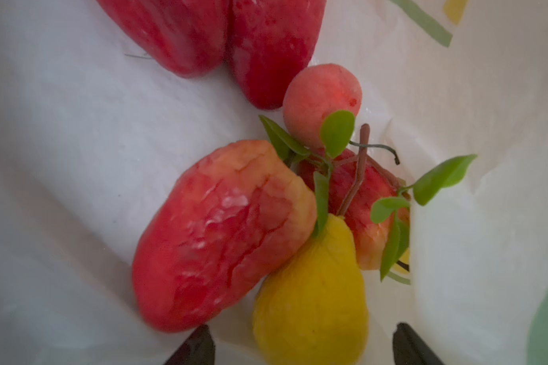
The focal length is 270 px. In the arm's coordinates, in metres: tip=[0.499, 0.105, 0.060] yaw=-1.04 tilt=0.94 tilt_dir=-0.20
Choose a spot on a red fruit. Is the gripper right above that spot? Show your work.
Red fruit: pixel (219, 239)
Where the gripper would land: (279, 330)
Offset right in the image ~ -0.028 m
Offset up in the image ~ 0.033 m
Image right, in the arm's axes = (cos(yaw), sin(yaw)) = (cos(-1.04), sin(-1.04)) = (0.506, -0.862)
Image up, in the arm's axes = (-sin(yaw), cos(yaw)) = (0.862, 0.506)
Move = offset right * image right + offset up * image up = -0.028 * (0.506, -0.862) + 0.033 * (0.862, 0.506) = (0.014, 0.041) m
Goal = tip + move = (0.499, 0.105) + (0.014, 0.041) = (0.513, 0.146) m
Length of the move = sqrt(0.014**2 + 0.041**2) = 0.043 m
Lined up (within 0.02 m)? 0.043 >= 0.02, so no
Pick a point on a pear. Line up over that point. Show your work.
Pear: pixel (310, 310)
Where the gripper would land: (279, 330)
Offset right in the image ~ 0.008 m
Offset up in the image ~ 0.007 m
Image right, in the arm's axes = (cos(yaw), sin(yaw)) = (cos(-1.04), sin(-1.04)) = (0.506, -0.862)
Image up, in the arm's axes = (-sin(yaw), cos(yaw)) = (0.862, 0.506)
Move = offset right * image right + offset up * image up = 0.008 * (0.506, -0.862) + 0.007 * (0.862, 0.506) = (0.010, -0.003) m
Goal = tip + move = (0.499, 0.105) + (0.010, -0.003) = (0.509, 0.102) m
Length of the move = sqrt(0.010**2 + (-0.003)**2) = 0.010 m
Lined up already (within 0.02 m)? 0.010 < 0.02, so yes
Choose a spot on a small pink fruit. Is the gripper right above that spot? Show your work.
Small pink fruit: pixel (320, 100)
Where the gripper would land: (279, 330)
Offset right in the image ~ 0.013 m
Offset up in the image ~ 0.090 m
Image right, in the arm's axes = (cos(yaw), sin(yaw)) = (cos(-1.04), sin(-1.04)) = (0.506, -0.862)
Image up, in the arm's axes = (-sin(yaw), cos(yaw)) = (0.862, 0.506)
Move = offset right * image right + offset up * image up = 0.013 * (0.506, -0.862) + 0.090 * (0.862, 0.506) = (0.084, 0.034) m
Goal = tip + move = (0.499, 0.105) + (0.084, 0.034) = (0.583, 0.139) m
Length of the move = sqrt(0.084**2 + 0.034**2) = 0.091 m
Lined up (within 0.02 m)? 0.091 >= 0.02, so no
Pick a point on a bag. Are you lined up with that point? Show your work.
Bag: pixel (38, 153)
Where the gripper would land: (279, 330)
Offset right in the image ~ -0.075 m
Offset up in the image ~ 0.059 m
Image right, in the arm's axes = (cos(yaw), sin(yaw)) = (cos(-1.04), sin(-1.04)) = (0.506, -0.862)
Image up, in the arm's axes = (-sin(yaw), cos(yaw)) = (0.862, 0.506)
Move = offset right * image right + offset up * image up = -0.075 * (0.506, -0.862) + 0.059 * (0.862, 0.506) = (0.013, 0.095) m
Goal = tip + move = (0.499, 0.105) + (0.013, 0.095) = (0.512, 0.200) m
Length of the move = sqrt(0.013**2 + 0.095**2) = 0.096 m
Lined up (within 0.02 m)? 0.096 >= 0.02, so no
